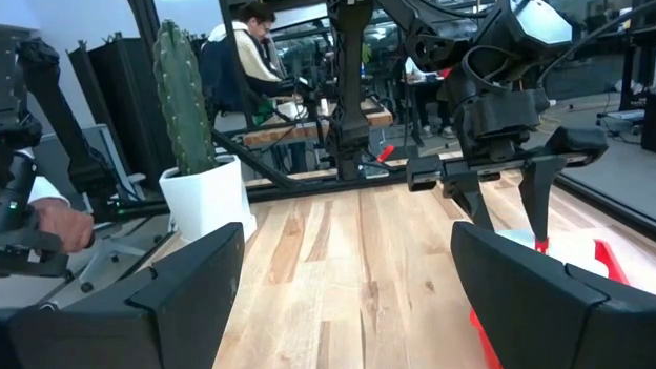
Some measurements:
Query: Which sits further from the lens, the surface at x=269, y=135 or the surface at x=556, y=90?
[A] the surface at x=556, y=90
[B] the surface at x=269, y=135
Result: A
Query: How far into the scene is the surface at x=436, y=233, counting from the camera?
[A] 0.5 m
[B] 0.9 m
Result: A
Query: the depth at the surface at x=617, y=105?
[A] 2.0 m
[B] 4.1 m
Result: B
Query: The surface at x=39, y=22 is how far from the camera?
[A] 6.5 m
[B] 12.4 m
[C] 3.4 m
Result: C
